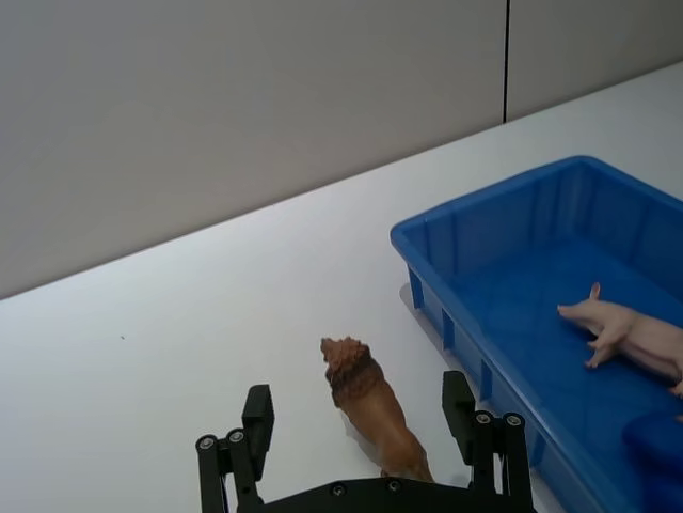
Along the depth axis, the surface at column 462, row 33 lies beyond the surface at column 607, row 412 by two hundred thirty-two millimetres.
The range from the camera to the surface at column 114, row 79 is three hundred eighty-nine millimetres.
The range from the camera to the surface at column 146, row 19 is three hundred seventy-four millimetres.
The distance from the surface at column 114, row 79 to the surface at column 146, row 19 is sixty-two millimetres.
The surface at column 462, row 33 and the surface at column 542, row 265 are two hundred ninety-three millimetres apart.
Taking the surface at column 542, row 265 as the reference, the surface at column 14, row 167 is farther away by fifty-six millimetres.
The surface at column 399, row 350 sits three hundred ten millimetres from the camera.
